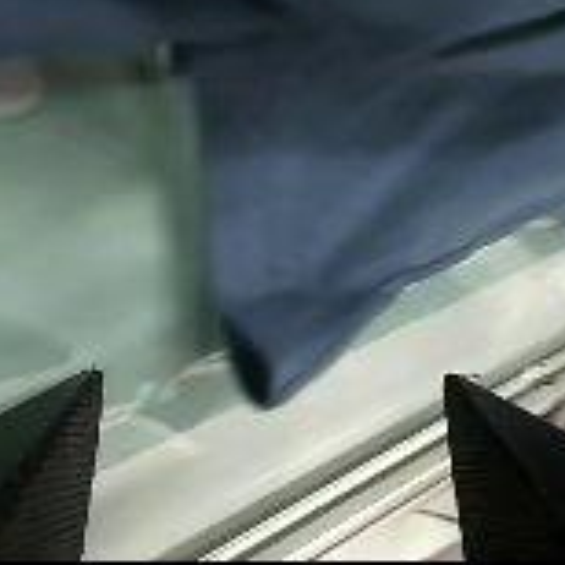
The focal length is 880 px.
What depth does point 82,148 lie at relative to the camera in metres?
0.15

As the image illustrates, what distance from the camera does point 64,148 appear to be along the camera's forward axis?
0.488 feet

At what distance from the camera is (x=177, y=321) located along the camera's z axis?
0.20m

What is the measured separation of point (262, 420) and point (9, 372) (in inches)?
3.44

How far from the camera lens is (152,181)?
0.542 ft

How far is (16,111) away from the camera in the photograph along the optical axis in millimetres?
139

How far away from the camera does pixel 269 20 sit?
0.533ft

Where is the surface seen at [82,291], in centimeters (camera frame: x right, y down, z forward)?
(-3.9, 0.2, 17.1)

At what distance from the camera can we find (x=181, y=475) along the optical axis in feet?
0.76

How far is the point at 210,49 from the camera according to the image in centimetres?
15.5

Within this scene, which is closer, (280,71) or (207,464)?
(280,71)

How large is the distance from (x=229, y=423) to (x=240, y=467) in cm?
2.3

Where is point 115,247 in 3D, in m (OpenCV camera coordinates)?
(-0.032, -0.007, 0.170)

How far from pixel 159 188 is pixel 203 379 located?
62mm

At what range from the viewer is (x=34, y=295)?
164 millimetres

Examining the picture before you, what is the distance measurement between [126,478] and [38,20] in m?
0.12

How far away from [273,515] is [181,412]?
77 mm

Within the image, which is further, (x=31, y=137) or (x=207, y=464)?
(x=207, y=464)

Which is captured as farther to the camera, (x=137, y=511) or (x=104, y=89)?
(x=137, y=511)

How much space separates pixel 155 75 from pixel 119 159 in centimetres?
1.7

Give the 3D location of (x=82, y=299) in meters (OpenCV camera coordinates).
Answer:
(-0.039, 0.003, 0.172)
